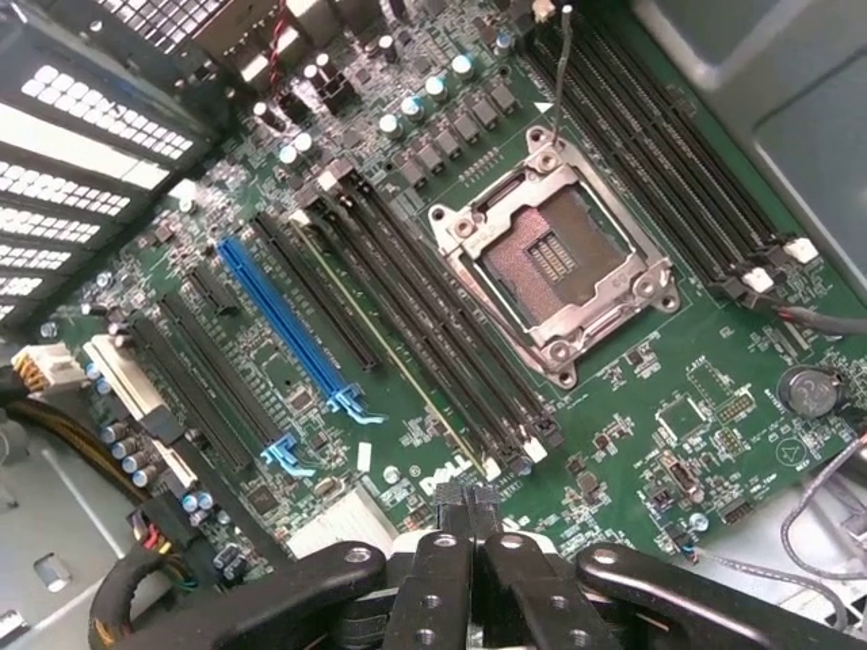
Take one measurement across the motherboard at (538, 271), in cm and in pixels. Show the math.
True size ≈ 28.5 cm
Edges: (244, 506), (720, 128)
Size in the image = √((720 - 244)² + (506 - 128)²) = 608 px
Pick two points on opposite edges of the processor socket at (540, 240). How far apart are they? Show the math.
True size ≈ 8.4 cm
Edges: (494, 183), (613, 331)
Size in the image = √((613 - 494)² + (331 - 183)²) = 190 px
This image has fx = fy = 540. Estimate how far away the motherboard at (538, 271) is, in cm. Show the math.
Distance from the camera = focal length · true size / size in the image = 540 · 28.5 / 608 = 25.3 cm
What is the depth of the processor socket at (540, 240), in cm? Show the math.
Distance from the camera = focal length · true size / size in the image = 540 · 8.4 / 190 = 23.9 cm
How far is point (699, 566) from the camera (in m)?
0.254
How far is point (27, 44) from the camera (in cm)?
15.7
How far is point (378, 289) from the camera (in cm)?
25.2
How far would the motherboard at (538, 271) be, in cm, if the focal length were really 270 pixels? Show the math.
Distance from the camera = focal length · true size / size in the image = 270 · 28.5 / 608 = 12.7 cm
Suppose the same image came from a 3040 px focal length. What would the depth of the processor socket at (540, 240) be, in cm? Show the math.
Distance from the camera = focal length · true size / size in the image = 3040 · 8.4 / 190 = 134.4 cm
